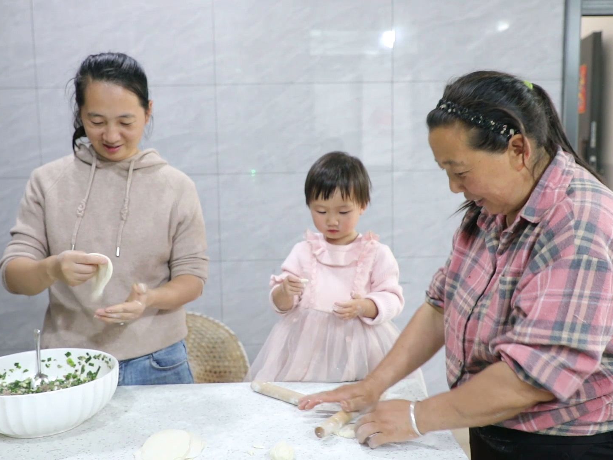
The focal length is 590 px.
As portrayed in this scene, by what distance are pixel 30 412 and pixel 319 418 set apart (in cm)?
56

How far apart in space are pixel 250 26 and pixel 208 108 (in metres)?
0.44

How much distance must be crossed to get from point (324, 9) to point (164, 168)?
1.56 meters

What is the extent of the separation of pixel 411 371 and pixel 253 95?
185 cm

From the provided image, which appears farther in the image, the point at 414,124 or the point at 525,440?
the point at 414,124

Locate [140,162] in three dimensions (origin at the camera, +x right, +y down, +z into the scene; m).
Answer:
(-0.45, -0.19, 1.60)

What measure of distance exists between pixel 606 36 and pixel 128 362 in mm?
5046

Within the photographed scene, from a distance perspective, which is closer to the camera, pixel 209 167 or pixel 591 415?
pixel 591 415

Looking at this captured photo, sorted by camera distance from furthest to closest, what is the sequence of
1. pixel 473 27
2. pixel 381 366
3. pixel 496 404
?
pixel 473 27
pixel 381 366
pixel 496 404

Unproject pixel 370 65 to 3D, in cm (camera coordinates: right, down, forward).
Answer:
(31, -80, 289)

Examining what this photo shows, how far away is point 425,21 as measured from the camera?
287cm

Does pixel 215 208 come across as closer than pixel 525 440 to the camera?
No

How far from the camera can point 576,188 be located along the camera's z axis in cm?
107

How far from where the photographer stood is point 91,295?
152 cm

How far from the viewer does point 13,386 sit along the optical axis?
4.08ft

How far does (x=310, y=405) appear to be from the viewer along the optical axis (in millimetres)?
1265

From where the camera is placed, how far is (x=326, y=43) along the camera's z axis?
286 centimetres

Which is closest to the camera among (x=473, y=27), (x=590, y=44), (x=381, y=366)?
(x=381, y=366)

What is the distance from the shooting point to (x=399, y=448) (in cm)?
112

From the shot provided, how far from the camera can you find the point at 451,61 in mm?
2889

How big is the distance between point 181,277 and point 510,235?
0.85 m

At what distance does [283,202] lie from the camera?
2.95 meters

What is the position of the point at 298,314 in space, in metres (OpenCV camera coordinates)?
(-0.03, 0.28, 1.93)
